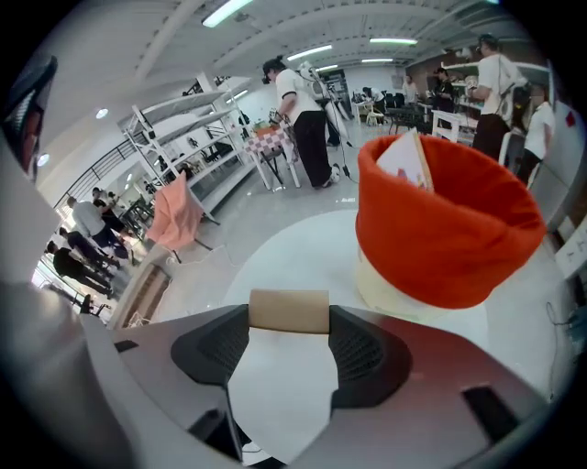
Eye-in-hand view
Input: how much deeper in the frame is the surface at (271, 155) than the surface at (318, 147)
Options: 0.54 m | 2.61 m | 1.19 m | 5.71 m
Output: 0.54 m
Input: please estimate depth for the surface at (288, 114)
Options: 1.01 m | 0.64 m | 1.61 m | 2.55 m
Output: 1.01 m
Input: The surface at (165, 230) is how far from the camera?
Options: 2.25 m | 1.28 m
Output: 1.28 m
